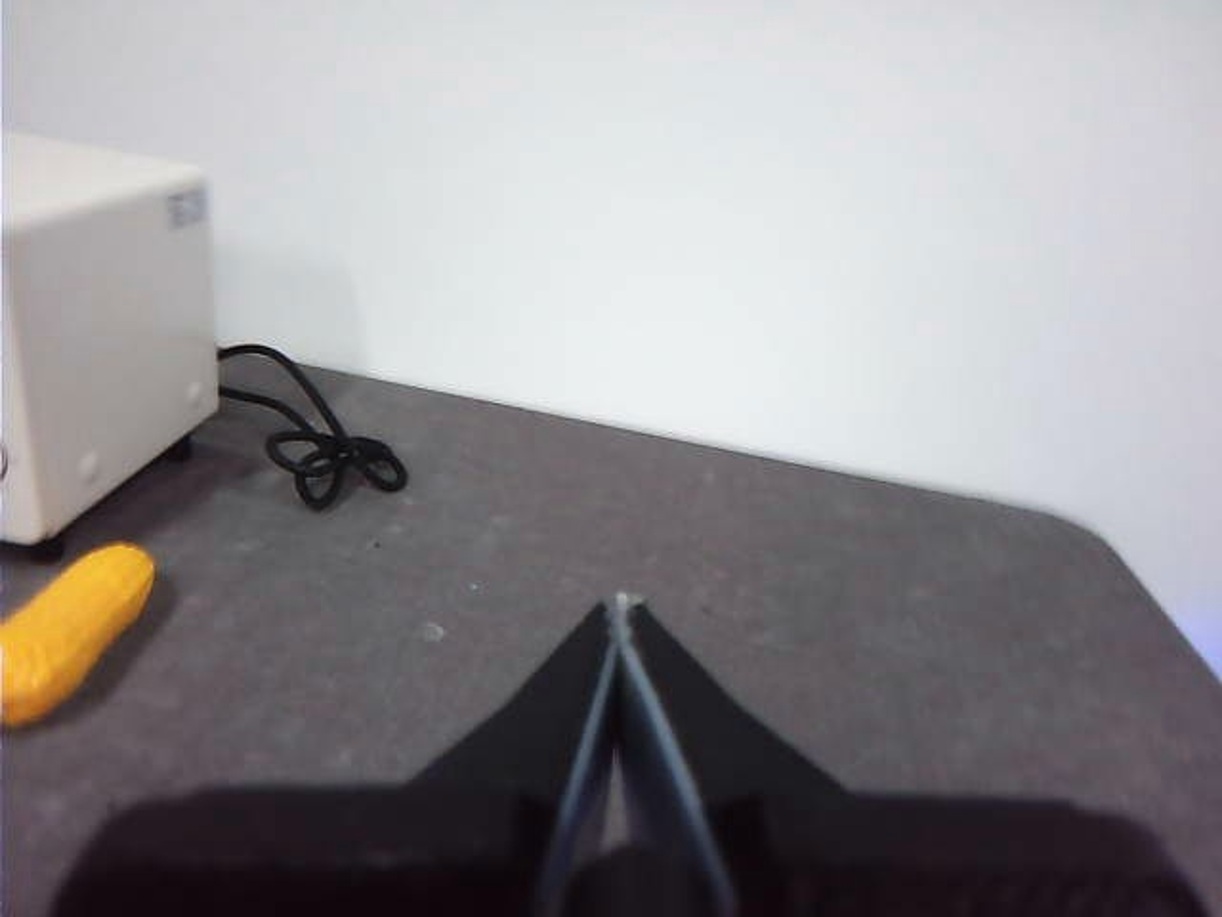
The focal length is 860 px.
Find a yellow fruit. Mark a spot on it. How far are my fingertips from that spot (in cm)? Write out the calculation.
Where the fingertips would meet: at (625, 621), depth ≈ 13.4 cm
Yellow fruit: at (67, 623), depth ≈ 40.6 cm
Ahead = object depth - fingertip depth = 40.6 - 13.4 = 27.2 cm
Right of the fingertips ≈ -26.2 cm
Down from the fingertips ≈ 5.3 cm
Distance = √(ahead² + right² + down²) = √(27.2² + (-26.2)² + 5.3²) = 38.1 cm
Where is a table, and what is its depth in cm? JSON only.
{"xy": [858, 574], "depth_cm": 64.8}
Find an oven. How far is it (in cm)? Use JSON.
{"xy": [94, 325], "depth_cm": 47.5}
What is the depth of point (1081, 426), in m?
0.78
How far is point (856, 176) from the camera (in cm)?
70.7
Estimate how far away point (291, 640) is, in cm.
47.1
